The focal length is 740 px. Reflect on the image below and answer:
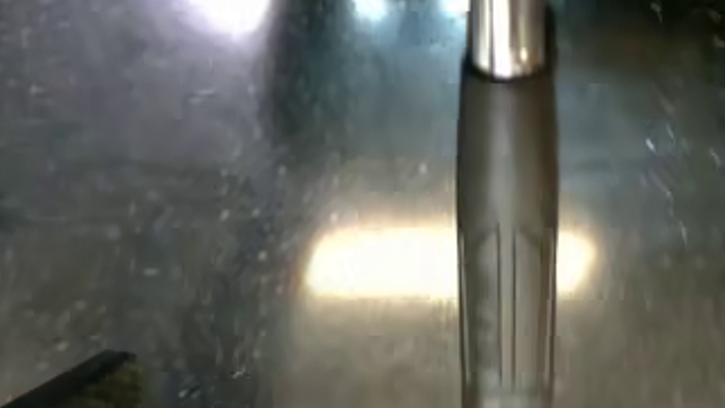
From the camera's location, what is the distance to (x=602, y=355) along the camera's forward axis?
0.14 meters

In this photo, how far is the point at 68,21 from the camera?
0.394 ft

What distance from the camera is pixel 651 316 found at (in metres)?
0.14

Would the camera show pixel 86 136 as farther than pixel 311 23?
Yes

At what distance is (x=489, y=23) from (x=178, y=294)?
0.09 m

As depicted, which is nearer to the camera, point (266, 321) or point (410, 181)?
point (410, 181)

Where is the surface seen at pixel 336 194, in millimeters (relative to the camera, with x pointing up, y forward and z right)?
(2, 132, -4)

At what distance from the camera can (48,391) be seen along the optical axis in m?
0.09

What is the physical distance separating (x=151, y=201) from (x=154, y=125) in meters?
0.02

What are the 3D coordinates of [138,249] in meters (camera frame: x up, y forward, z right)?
(-0.008, 0.147, -0.040)

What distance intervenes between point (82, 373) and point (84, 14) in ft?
0.18

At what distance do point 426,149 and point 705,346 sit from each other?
0.230 ft

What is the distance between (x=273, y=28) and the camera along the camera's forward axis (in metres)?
0.11

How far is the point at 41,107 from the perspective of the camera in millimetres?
131

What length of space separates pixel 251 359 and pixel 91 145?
0.181 feet

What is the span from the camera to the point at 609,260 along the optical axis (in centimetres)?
13.0

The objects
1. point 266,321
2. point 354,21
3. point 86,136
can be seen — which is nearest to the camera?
point 354,21

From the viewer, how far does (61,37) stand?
0.401 feet

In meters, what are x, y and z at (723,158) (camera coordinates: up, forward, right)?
(0.007, 0.114, 0.060)

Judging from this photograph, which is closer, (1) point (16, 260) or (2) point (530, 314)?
(2) point (530, 314)

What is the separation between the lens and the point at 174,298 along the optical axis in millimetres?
154

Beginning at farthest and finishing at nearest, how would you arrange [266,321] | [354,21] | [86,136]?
[266,321]
[86,136]
[354,21]
